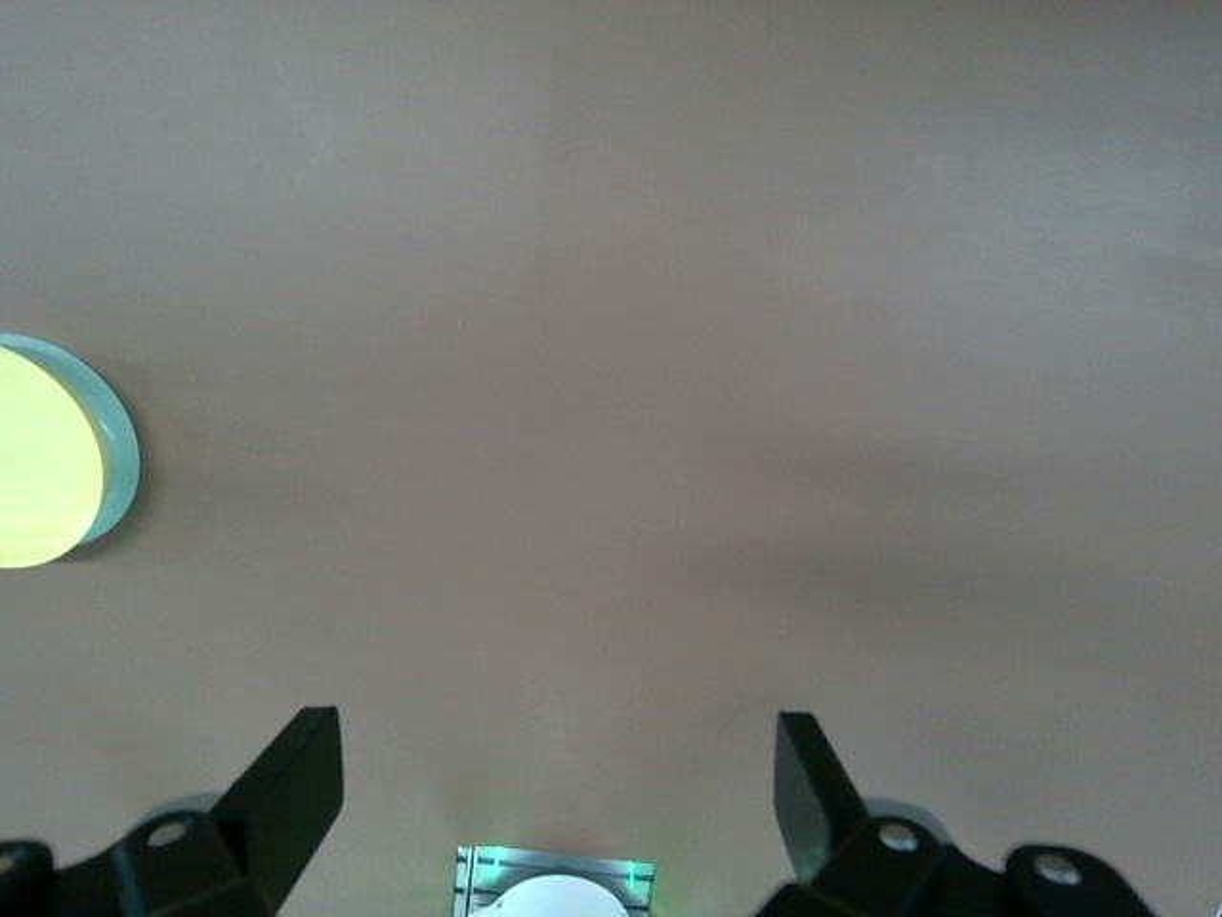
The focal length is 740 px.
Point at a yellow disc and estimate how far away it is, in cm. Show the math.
Position in the image: (42, 461)
Endpoints: (52, 377), (52, 558)
Size in pixels = 558 - 377 = 181 px
Real size ≈ 14.5 cm
Depth = focal length * real size / size in pixels = 740 * 14.5 / 181 = 59.3 cm
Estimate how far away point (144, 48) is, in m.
0.532
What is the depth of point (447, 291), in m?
0.577
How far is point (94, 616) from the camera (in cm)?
65.3
